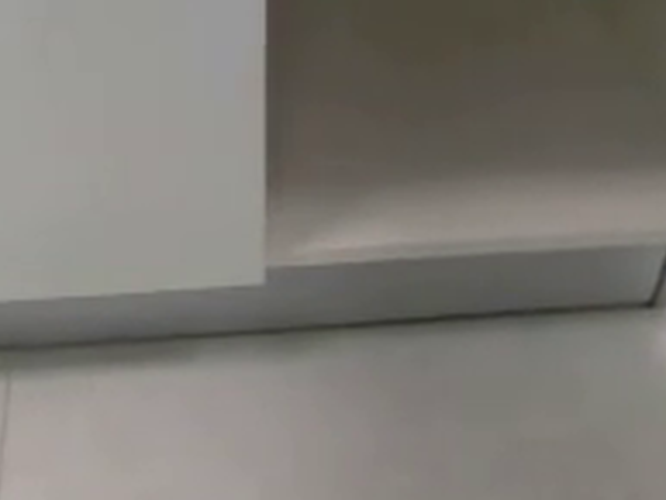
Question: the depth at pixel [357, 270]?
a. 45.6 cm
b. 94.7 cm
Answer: b

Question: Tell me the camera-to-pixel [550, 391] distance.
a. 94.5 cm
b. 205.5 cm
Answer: a

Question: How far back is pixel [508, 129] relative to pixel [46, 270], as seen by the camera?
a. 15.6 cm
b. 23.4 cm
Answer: a

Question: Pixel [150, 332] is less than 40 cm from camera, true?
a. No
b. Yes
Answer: a

